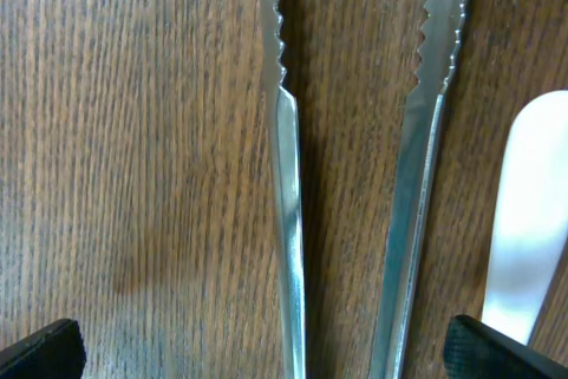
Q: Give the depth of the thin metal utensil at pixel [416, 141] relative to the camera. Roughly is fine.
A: It's about 4 inches away.
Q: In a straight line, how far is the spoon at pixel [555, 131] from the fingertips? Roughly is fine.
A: Around 3 inches to the spoon at pixel [555, 131].
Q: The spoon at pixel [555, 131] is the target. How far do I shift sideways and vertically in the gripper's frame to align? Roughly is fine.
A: It's 3 inches to the right and 2 inches up.
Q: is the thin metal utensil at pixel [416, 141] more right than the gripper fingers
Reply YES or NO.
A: YES
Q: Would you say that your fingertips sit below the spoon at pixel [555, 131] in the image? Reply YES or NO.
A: YES.
